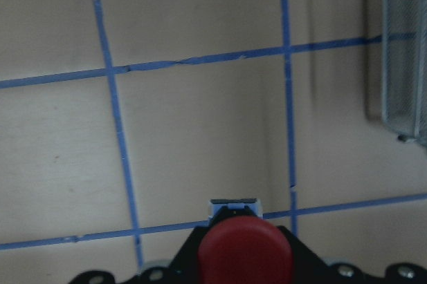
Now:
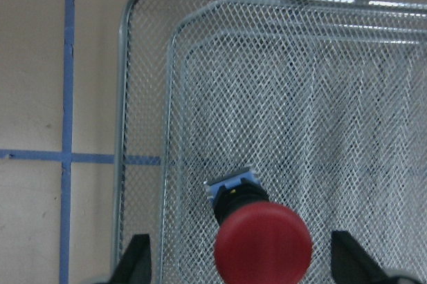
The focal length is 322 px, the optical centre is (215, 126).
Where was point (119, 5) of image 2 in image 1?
out of view
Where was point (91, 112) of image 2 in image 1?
[302, 9]
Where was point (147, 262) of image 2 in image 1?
on the gripper
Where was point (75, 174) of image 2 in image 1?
[294, 63]
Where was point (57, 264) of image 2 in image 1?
[285, 136]
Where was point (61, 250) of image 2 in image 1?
[287, 124]
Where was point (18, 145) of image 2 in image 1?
[248, 46]
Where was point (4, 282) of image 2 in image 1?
[247, 155]
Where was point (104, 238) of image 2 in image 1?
[319, 109]
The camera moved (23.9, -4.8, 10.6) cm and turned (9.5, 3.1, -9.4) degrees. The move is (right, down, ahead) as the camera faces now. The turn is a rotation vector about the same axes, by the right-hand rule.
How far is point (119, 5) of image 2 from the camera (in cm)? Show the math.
Same point in image 1: out of view, so can't triangulate
Estimated depth ≈ 33.3 cm
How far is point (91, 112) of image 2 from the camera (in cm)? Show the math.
Same point in image 1: (302, 9)
Lens distortion: small
Without the rotation = (302, 9) rotated by (-9.5, -3.1, 9.4) degrees = (293, 81)
Shift in x = 293 − 91 = 202 px
Pixels from centre = 293 − 215 = 78 px
Depth = (focal length × move right − pixels from centre × move ahead) ÷ shift = (322 × 23.9 − 78 × 10.6) ÷ 202 = (7695.8 − 826.8) ÷ 202 = 6869 ÷ 202 = 34.0 cm
